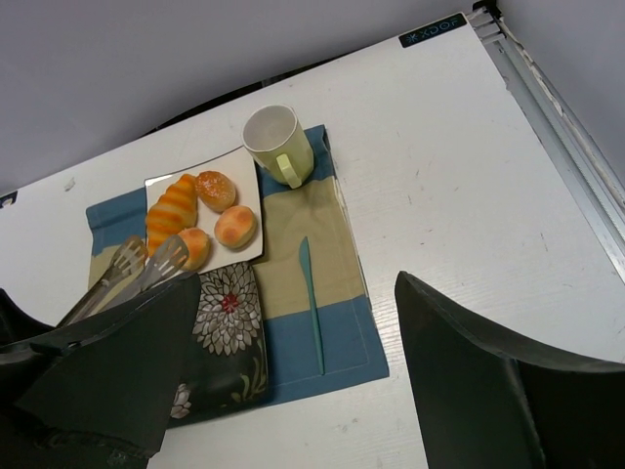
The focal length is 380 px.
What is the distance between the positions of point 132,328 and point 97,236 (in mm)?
699

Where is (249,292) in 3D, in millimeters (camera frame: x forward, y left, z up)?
(537, 89, -73)

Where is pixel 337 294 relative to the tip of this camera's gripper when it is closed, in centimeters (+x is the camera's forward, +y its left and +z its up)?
(36.2, -3.9, -5.6)

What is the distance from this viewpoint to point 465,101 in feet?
1.89

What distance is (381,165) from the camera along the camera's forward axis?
574mm

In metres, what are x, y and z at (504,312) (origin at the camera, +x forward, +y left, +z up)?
(0.440, -0.222, -0.083)

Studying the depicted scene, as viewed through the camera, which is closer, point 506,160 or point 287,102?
point 506,160

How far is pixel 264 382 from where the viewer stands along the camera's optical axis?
0.47 meters

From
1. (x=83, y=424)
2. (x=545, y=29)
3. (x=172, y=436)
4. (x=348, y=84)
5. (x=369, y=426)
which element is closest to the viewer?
(x=83, y=424)

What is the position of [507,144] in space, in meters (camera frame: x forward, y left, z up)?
(0.524, -0.268, 0.133)

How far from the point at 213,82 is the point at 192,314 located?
698 mm

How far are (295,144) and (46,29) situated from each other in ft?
1.46

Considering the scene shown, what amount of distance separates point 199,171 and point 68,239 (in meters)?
0.30

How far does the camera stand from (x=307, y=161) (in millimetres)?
565

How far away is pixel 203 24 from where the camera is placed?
0.63m

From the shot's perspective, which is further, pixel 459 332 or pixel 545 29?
pixel 545 29

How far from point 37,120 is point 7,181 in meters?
0.20

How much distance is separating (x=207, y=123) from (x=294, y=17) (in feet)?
0.81

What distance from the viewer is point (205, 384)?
0.51 m

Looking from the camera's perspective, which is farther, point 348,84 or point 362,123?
point 348,84

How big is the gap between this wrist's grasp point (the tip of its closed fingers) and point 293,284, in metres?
0.39

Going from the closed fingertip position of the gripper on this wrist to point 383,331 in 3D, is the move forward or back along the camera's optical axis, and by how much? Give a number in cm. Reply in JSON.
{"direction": "forward", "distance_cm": 32.6}

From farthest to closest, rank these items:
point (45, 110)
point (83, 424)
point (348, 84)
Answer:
point (45, 110) > point (348, 84) > point (83, 424)

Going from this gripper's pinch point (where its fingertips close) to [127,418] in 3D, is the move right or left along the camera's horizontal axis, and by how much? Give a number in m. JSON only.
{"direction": "left", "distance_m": 0.039}

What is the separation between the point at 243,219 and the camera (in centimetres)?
55.5

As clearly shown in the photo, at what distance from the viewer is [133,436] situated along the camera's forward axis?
0.10 metres

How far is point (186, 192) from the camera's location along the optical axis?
24.69 inches
